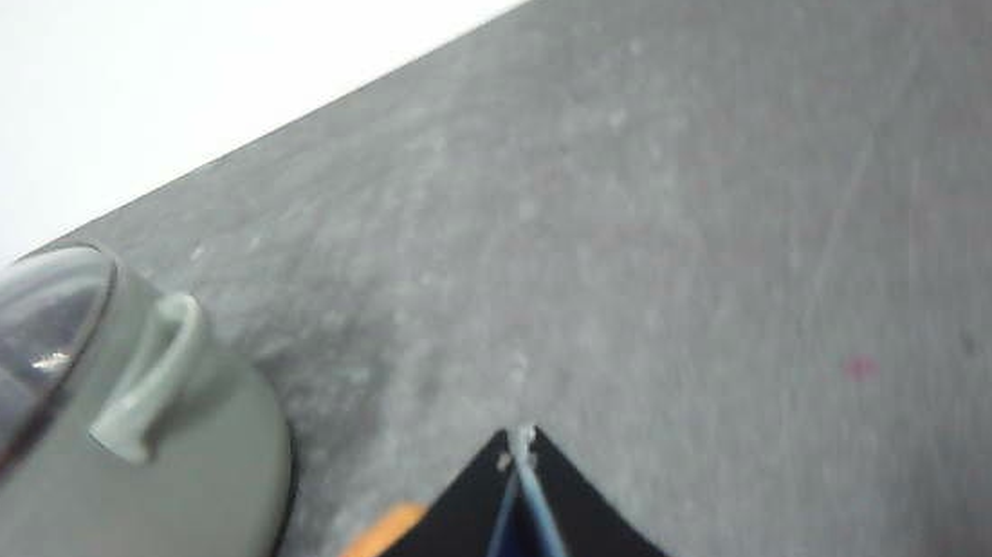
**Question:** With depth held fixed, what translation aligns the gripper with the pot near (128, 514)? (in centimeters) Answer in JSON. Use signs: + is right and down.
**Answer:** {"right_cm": -15.0, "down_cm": 12.1}

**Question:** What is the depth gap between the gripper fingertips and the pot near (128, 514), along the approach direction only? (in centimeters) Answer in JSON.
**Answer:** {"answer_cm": 14.7}

